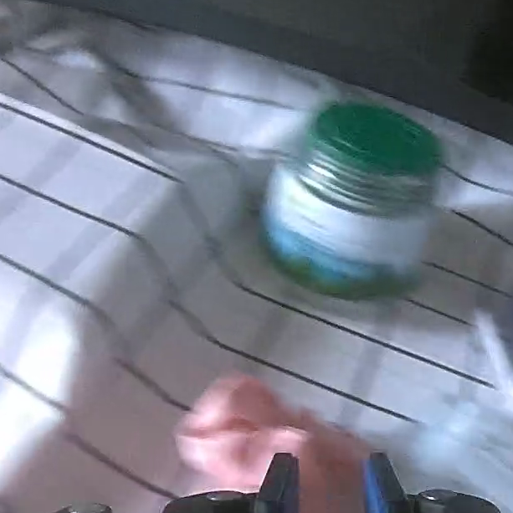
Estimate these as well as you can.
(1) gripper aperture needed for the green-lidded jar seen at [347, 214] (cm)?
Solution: 7.6 cm
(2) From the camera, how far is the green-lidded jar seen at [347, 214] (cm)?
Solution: 26.9 cm
